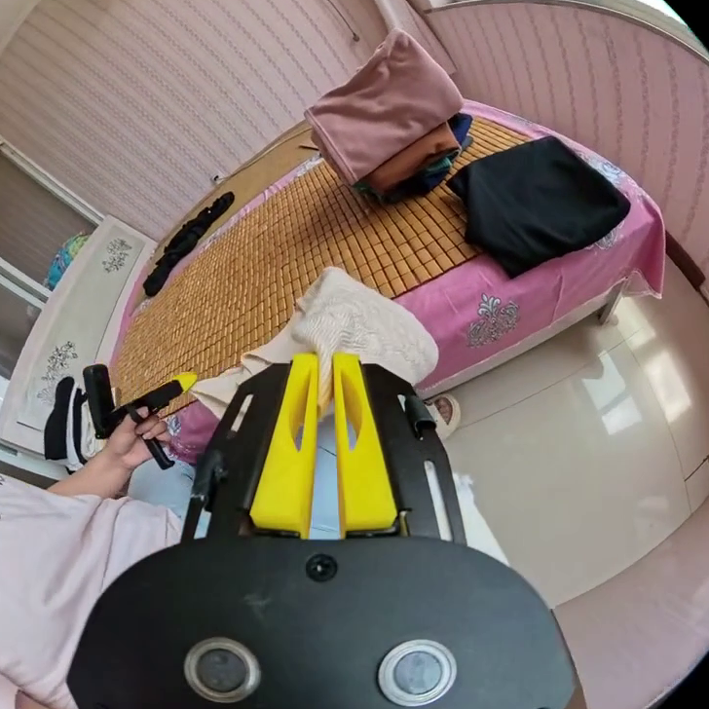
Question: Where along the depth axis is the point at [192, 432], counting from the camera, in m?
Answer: 0.632 metres

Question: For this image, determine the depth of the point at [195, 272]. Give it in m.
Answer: 1.089 metres

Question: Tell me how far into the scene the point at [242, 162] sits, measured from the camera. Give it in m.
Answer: 1.701 metres

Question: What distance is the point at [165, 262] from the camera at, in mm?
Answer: 1323 millimetres

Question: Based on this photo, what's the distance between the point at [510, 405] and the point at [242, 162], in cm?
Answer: 232.1 centimetres

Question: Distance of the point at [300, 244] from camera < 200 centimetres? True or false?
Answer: True

